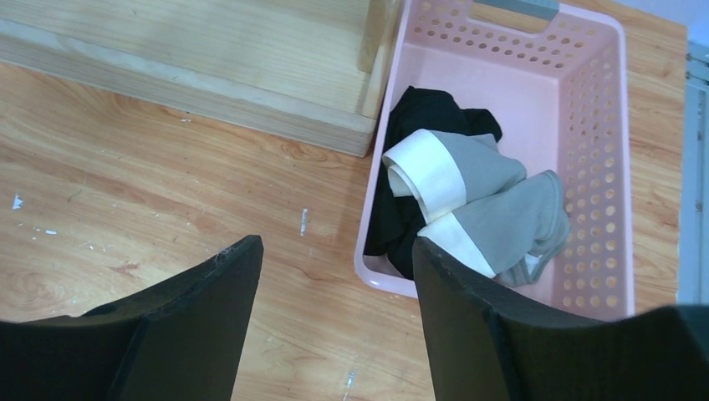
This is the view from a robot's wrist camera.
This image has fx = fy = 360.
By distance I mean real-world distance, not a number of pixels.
distance from the spot at (527,121) to the spot at (609,175): 0.112m
the spot at (544,124) depth (from camera): 0.395m
distance between the spot at (627,22) and the spot at (544,124): 0.207m
how much farther the spot at (184,47) is than the spot at (454,124): 0.060m
